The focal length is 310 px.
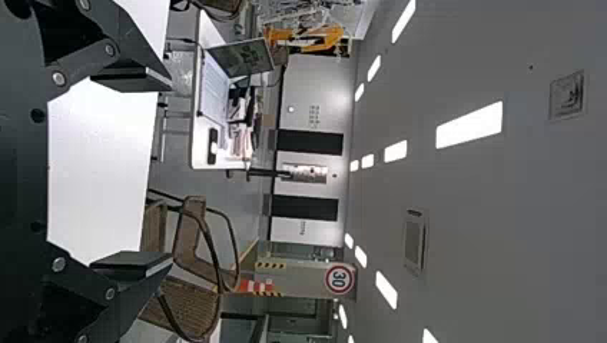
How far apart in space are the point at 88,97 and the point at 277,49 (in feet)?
14.325

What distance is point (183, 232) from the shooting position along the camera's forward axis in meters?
1.822

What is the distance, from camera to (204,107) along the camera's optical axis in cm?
120.1

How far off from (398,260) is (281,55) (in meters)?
3.617

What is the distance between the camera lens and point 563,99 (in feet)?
6.421

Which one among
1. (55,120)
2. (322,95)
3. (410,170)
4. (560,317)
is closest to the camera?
(55,120)

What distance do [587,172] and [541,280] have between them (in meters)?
0.760

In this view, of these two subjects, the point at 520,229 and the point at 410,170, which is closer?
the point at 520,229

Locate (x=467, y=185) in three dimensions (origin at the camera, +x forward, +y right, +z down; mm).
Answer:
(3030, 1556, 147)

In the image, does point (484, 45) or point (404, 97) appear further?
point (404, 97)

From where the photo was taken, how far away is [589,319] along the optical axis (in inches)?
66.19

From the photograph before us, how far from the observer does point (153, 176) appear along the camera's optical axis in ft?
8.604

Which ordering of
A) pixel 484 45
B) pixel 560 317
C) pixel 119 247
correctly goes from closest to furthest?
1. pixel 119 247
2. pixel 560 317
3. pixel 484 45

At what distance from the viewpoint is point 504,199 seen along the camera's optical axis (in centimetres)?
245.4

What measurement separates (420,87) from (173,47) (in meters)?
4.093

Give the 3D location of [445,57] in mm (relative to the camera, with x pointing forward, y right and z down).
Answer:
(3769, 1676, -1372)

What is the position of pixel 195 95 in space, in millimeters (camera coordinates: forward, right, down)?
(1122, -409, -272)

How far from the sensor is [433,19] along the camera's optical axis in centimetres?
429.4

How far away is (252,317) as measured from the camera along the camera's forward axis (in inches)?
76.95

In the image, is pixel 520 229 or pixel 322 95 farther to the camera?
pixel 322 95

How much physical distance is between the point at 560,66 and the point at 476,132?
0.967m

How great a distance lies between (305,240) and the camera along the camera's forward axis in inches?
363.19

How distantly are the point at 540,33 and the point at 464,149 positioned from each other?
121.6 centimetres
